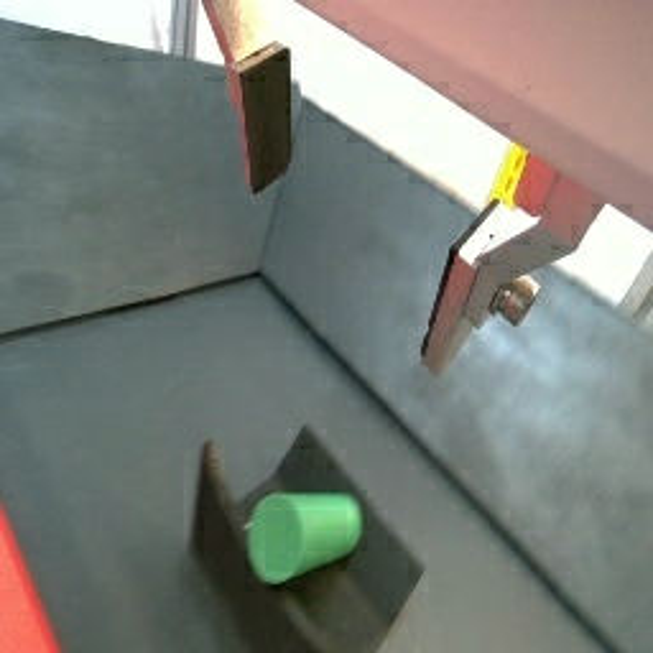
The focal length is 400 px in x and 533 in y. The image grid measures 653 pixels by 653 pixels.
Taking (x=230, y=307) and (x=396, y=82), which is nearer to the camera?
(x=230, y=307)

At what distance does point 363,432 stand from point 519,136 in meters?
0.346

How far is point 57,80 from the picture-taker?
0.372m

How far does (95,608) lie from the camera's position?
0.756 ft

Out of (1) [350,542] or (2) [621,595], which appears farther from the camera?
(2) [621,595]

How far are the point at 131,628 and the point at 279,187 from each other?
0.430 metres

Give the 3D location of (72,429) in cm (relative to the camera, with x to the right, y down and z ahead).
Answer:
(-18.7, 5.7, 30.1)

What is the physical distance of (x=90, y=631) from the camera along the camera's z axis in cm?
22.3

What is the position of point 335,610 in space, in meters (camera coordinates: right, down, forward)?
(0.011, 0.140, 0.264)

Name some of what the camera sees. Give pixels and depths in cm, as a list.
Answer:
- fixture (378, 572): 27.7 cm

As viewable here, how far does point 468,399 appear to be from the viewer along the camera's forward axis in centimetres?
39.9

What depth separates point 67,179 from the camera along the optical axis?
0.371 meters

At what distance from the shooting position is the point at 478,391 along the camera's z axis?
15.70 inches

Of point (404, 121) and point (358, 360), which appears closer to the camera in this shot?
point (358, 360)

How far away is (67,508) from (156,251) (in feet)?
0.734

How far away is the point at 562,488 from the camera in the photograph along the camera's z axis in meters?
0.353

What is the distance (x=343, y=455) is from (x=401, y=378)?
98 mm

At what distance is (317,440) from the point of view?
318 millimetres
